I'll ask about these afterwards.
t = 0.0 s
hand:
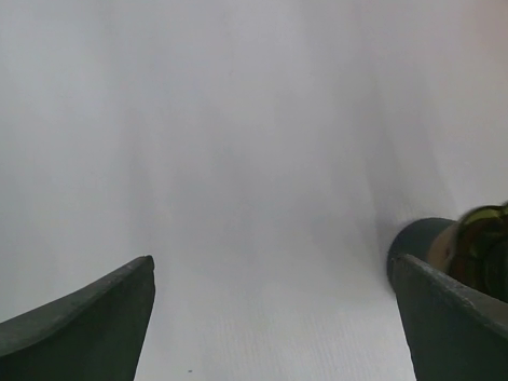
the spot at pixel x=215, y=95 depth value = 40.7cm
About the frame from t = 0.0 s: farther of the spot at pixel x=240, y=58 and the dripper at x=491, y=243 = The spot at pixel x=240, y=58
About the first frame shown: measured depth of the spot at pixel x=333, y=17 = 42.1cm
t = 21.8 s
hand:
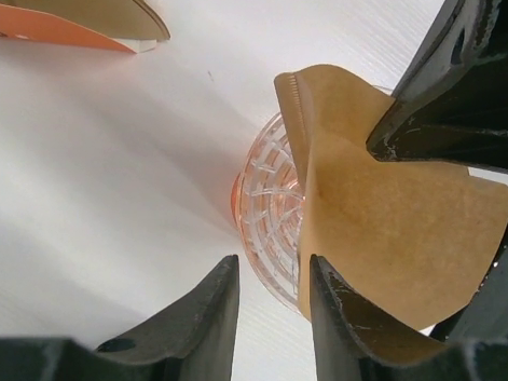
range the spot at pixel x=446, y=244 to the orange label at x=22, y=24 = 31.4cm
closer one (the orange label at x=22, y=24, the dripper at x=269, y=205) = The dripper
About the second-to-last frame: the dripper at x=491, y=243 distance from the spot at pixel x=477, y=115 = 21.9cm
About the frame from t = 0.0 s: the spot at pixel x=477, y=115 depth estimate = 40.5cm
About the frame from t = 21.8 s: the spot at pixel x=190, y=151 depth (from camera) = 37.6cm
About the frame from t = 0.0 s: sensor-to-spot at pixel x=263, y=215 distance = 38.8cm
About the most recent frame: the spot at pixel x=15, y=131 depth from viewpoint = 36.2cm
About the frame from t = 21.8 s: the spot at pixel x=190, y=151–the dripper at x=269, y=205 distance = 19.9cm
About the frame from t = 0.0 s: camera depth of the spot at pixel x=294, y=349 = 36.8cm
